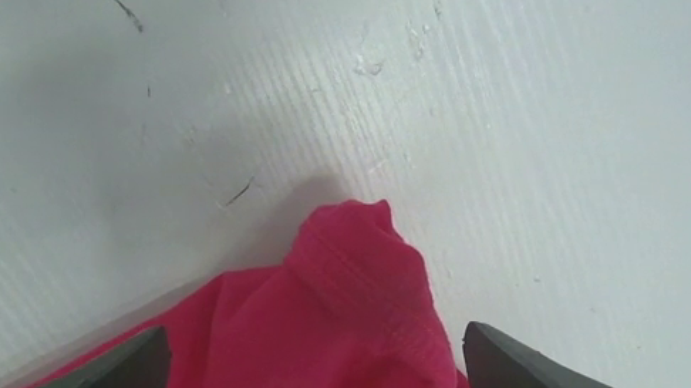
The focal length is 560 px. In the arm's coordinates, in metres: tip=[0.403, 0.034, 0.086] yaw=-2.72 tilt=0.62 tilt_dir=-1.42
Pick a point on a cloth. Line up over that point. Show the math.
Cloth: pixel (353, 257)
Spot straight below the gripper: (290, 283)
Error right in the image ~ 0.019 m
Error up in the image ~ 0.012 m
Image right, in the arm's axes = (cos(yaw), sin(yaw)) = (cos(-2.72), sin(-2.72)) = (-0.912, -0.409)
Image up, in the arm's axes = (-sin(yaw), cos(yaw)) = (0.409, -0.912)
Move = error right * image right + error up * image up = 0.019 * (-0.912, -0.409) + 0.012 * (0.409, -0.912) = (-0.012, -0.019) m
Goal = tip + move = (0.403, 0.034) + (-0.012, -0.019) = (0.391, 0.015) m
Length of the move = sqrt((-0.012)**2 + (-0.019)**2) = 0.022 m
Lined up before moving (within 0.02 m)? 0.022 >= 0.02, so no
